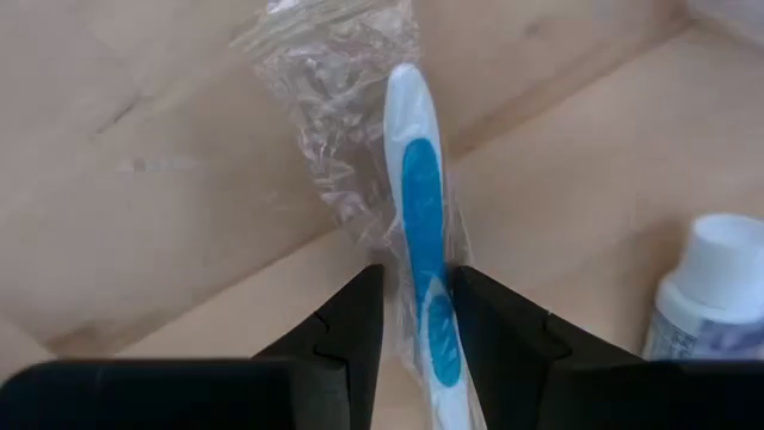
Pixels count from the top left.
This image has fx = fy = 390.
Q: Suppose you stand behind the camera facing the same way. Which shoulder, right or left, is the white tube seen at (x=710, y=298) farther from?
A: left
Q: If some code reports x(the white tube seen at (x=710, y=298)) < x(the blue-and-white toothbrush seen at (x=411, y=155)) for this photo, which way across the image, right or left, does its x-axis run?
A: left
